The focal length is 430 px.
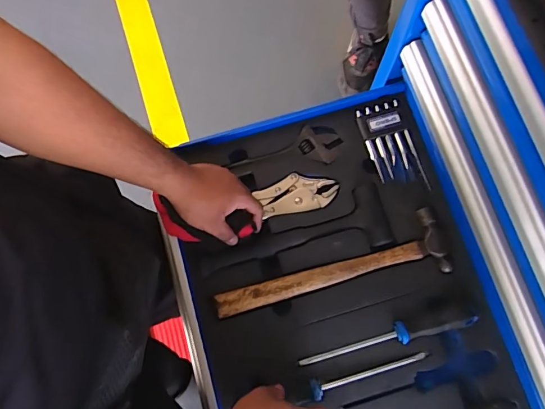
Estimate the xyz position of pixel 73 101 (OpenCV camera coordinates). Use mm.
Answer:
(-177, -91, 378)

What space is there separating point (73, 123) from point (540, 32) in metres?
0.391

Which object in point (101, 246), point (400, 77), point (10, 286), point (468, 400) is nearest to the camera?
point (10, 286)

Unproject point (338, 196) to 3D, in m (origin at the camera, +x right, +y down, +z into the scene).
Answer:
(0.097, -0.011, 0.623)

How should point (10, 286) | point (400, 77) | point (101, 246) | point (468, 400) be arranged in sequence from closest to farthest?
point (10, 286) < point (101, 246) < point (468, 400) < point (400, 77)

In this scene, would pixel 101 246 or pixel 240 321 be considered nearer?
pixel 101 246

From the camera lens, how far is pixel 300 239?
603 mm

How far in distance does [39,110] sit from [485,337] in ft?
1.947

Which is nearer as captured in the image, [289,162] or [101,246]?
[101,246]

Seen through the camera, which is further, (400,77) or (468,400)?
(400,77)

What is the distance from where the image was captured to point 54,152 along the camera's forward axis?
1.303 ft

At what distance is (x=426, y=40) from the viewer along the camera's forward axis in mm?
550

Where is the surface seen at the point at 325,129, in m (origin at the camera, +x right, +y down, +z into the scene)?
(0.081, -0.114, 0.646)

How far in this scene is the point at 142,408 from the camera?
0.528m

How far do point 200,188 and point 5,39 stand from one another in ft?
0.819

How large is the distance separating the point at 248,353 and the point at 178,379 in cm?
17.1

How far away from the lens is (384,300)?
0.584 meters

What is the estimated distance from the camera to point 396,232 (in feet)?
1.993

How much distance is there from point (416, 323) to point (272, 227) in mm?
236

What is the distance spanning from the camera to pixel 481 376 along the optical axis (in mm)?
564

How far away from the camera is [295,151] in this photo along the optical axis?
63.9cm

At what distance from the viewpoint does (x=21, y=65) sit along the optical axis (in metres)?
0.335

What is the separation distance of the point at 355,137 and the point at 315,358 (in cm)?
32.4
